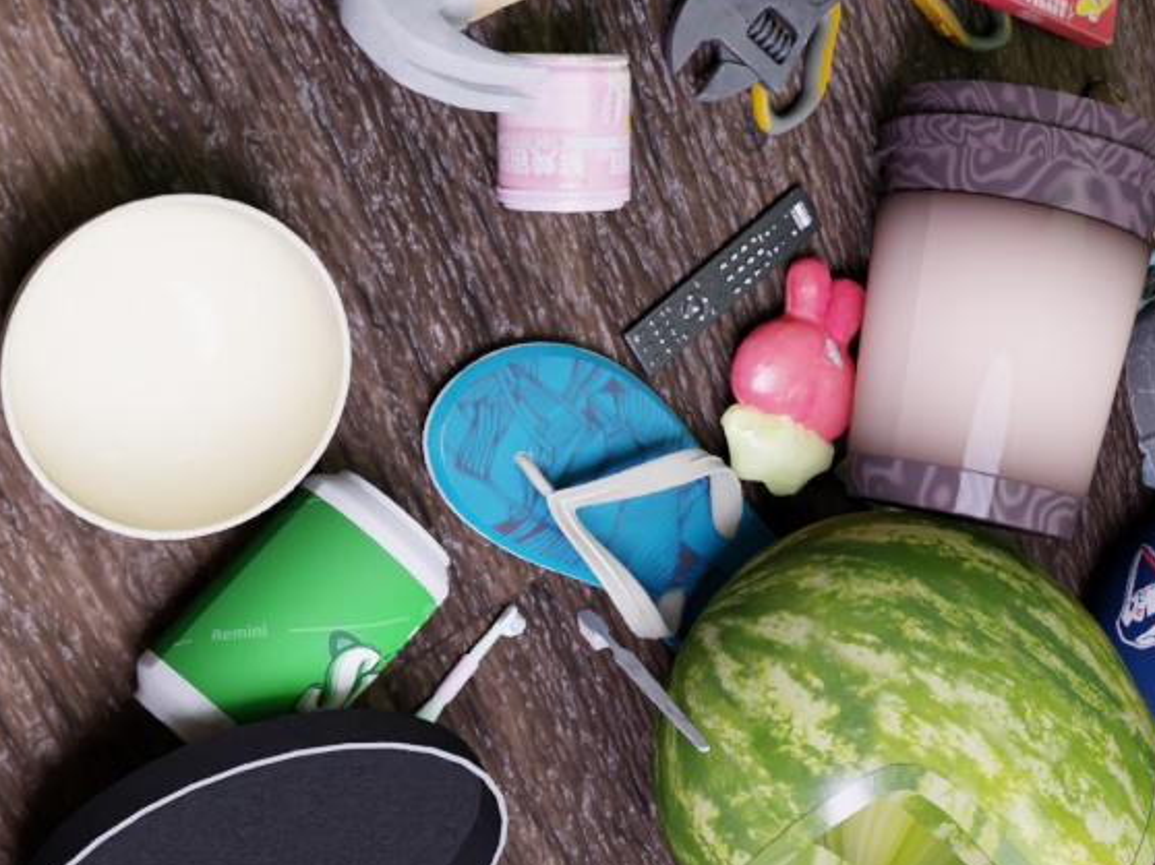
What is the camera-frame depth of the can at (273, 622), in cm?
89.8
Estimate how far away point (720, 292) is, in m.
1.054
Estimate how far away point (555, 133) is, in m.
0.916
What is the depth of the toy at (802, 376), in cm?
107.6
